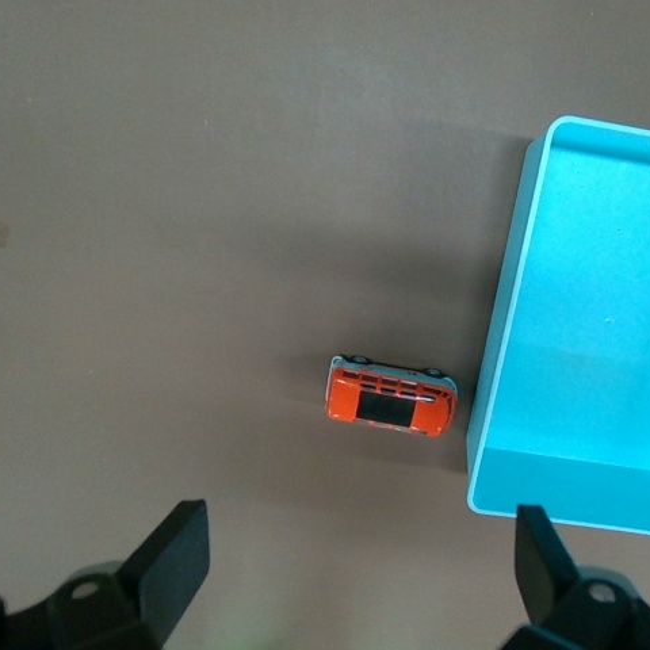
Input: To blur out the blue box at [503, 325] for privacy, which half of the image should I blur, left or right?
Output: right
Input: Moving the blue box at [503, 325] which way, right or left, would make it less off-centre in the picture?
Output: left
